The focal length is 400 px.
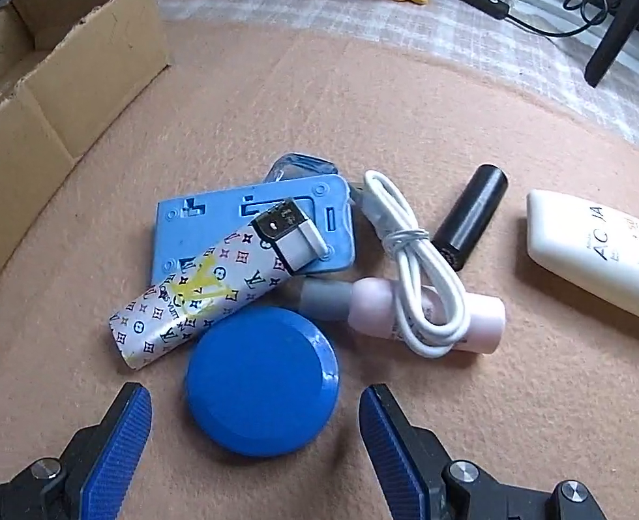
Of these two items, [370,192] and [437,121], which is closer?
[370,192]

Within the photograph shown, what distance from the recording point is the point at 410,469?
0.078m

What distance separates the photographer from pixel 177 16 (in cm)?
26.1

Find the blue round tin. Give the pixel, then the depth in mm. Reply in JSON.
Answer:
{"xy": [261, 380], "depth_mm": 121}

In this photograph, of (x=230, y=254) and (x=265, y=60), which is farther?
(x=265, y=60)

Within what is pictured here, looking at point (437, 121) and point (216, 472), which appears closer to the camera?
point (216, 472)

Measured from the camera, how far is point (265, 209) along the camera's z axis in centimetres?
14.5

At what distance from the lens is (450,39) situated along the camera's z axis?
244 millimetres

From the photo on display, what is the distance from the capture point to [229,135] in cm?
19.0

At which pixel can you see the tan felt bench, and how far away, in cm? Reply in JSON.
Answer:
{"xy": [447, 106], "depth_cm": 20.4}

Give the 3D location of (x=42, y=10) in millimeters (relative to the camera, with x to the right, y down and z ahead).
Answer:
(-201, -201, 211)

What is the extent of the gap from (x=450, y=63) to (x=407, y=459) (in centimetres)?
23.2

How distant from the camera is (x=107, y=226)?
6.44 inches

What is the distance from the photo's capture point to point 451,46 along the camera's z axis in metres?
0.239

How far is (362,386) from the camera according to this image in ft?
0.441

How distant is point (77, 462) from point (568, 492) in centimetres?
11.1

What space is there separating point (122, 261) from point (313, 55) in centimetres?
16.4

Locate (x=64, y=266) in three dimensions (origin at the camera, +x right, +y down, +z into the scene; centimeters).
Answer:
(-11.3, 0.2, 15.4)

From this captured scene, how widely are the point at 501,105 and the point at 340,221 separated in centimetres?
14.6
